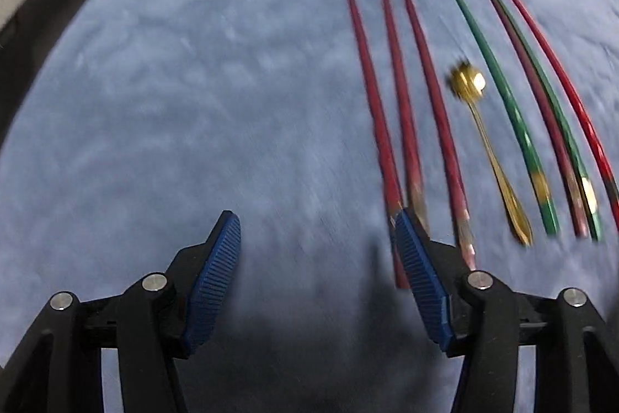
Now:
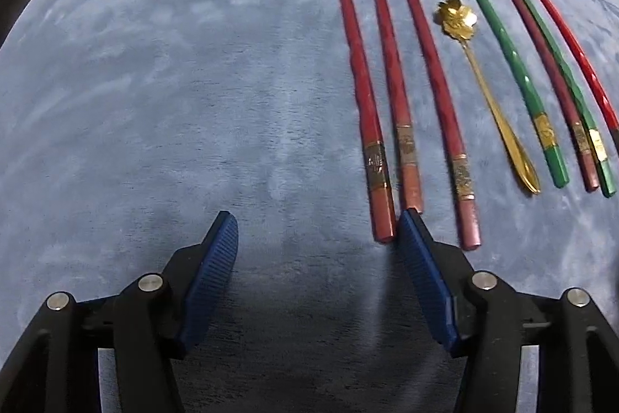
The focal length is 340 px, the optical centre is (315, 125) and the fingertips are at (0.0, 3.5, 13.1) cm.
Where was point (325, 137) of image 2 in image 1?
[350, 201]
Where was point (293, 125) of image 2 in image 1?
[322, 188]
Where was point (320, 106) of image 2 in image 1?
[345, 171]
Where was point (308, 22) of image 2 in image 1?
[332, 89]
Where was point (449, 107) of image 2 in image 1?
[456, 168]
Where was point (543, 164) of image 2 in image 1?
[537, 216]
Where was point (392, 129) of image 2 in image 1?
[406, 191]
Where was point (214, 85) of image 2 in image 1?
[250, 148]
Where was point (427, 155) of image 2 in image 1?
[435, 213]
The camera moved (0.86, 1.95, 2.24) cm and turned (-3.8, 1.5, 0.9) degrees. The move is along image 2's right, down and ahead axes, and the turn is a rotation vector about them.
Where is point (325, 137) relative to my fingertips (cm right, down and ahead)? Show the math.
In image 1: (350, 201)
Lens distortion: small
With the camera's turn undone = (350, 201) rotated by (3.8, -1.5, -0.9) degrees = (342, 177)
Shift in y = 177 - 137 = 40 px
Pixels from centre = 177 - 125 = 52 px
Depth = (focal length × move down - pixels from centre × move ahead) / shift = (340 × 1.95 - 52 × 2.24) / 40 = (663 - 116.48) / 40 = 546.52 / 40 = 13.7 cm
Right of the camera = (x - centre x) × depth / focal length = (325 - 315) × 13.7 / 340 = 0.4 cm
Down from the camera = (y - centre y) × depth / focal length = (137 - 125) × 13.7 / 340 = 0.5 cm
From the fingertips = (right, down, depth) - fingertips = (0.4, 0.5, 13.7) - (0.0, 3.5, 13.1) = (0.4, -3.0, 0.6) cm
Between the fingers? no
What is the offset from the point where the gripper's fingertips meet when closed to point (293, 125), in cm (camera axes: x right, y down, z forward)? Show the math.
In image 1: (322, 188)
Lens distortion: small
With the camera's turn undone = (322, 188) rotated by (3.8, -1.5, -0.9) degrees = (314, 165)
Shift in y = 165 - 125 = 40 px
Pixels from centre = 165 - 125 = 40 px
Depth = (focal length × move down - pixels from centre × move ahead) / shift = (340 × 1.95 - 40 × 2.24) / 40 = (663 - 89.6) / 40 = 573.4 / 40 = 14.3 cm
Right of the camera = (x - centre x) × depth / focal length = (293 - 315) × 14.3 / 340 = -0.9 cm
Down from the camera = (y - centre y) × depth / focal length = (125 - 125) × 14.3 / 340 = 0.0 cm
From the fingertips = (right, down, depth) - fingertips = (-0.9, 0.0, 14.3) - (0.0, 3.5, 13.1) = (-0.9, -3.5, 1.2) cm
Between the fingers? no
